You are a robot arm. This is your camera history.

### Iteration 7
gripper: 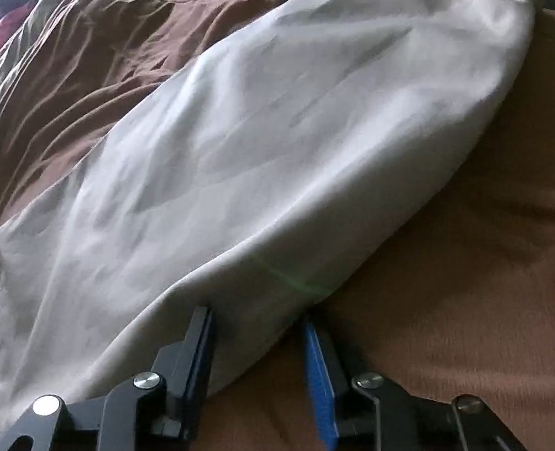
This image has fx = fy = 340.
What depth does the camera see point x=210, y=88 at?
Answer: 16.7 cm
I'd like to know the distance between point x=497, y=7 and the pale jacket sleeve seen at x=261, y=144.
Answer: 14.8 cm

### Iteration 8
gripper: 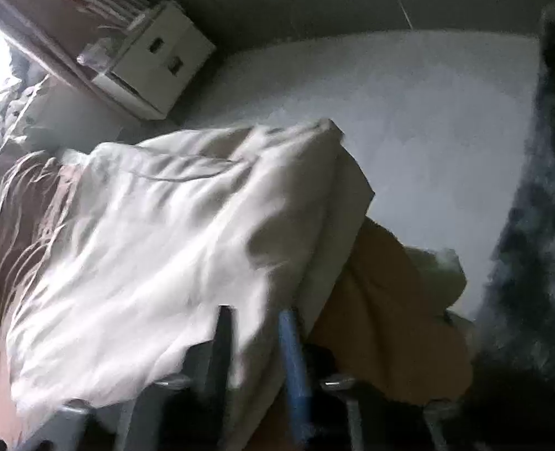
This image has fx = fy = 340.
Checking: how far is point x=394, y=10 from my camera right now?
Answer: 98.7 cm
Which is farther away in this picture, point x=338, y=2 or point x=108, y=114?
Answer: point x=108, y=114
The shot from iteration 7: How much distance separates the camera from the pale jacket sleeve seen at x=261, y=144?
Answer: 13.9 cm
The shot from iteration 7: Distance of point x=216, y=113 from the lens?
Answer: 15.8 cm
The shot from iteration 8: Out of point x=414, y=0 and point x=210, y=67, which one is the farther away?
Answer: point x=210, y=67
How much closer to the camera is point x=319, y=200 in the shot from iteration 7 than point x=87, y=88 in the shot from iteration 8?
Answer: 138.1 cm
